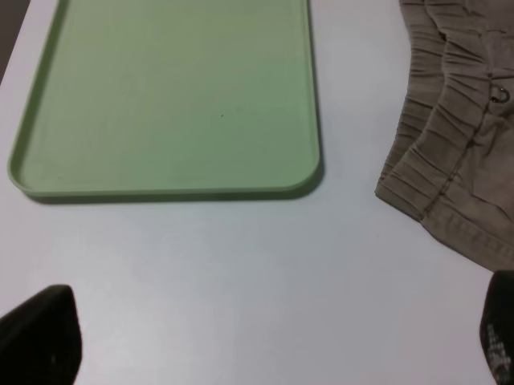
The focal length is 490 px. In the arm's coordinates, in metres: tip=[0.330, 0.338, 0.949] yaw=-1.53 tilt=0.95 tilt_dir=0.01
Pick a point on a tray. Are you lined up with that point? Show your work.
Tray: at (169, 96)
Spot straight below the gripper: below the picture
Gap right in the picture ≈ -0.080 m
Gap up in the picture ≈ 0.282 m
Picture right, in the arm's axes = (cos(yaw), sin(yaw)) = (cos(-1.53), sin(-1.53)) = (0.041, -0.999)
Picture up, in the arm's axes = (-sin(yaw), cos(yaw)) = (0.999, 0.041)
Move = gap right * picture right + gap up * picture up = -0.080 * (0.041, -0.999) + 0.282 * (0.999, 0.041) = (0.278, 0.091) m
Target = tip + move = (0.330, 0.338) + (0.278, 0.091) = (0.608, 0.429) m
Distance to move = sqrt(0.278^2 + 0.091^2) = 0.293 m
Lined up (within 0.02 m)? 0.293 >= 0.02, so no
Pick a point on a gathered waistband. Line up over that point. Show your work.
Gathered waistband: at (450, 153)
Spot straight below the gripper: below the picture
Gap right in the picture ≈ 0.161 m
Gap up in the picture ≈ 0.199 m
Picture right, in the arm's axes = (cos(yaw), sin(yaw)) = (cos(-1.53), sin(-1.53)) = (0.041, -0.999)
Picture up, in the arm's axes = (-sin(yaw), cos(yaw)) = (0.999, 0.041)
Move = gap right * picture right + gap up * picture up = 0.161 * (0.041, -0.999) + 0.199 * (0.999, 0.041) = (0.205, -0.153) m
Target = tip + move = (0.330, 0.338) + (0.205, -0.153) = (0.535, 0.185) m
Distance to move = sqrt(0.205^2 + (-0.153)^2) = 0.256 m
Lined up to begin with (within 0.02 m)? 0.256 >= 0.02, so no
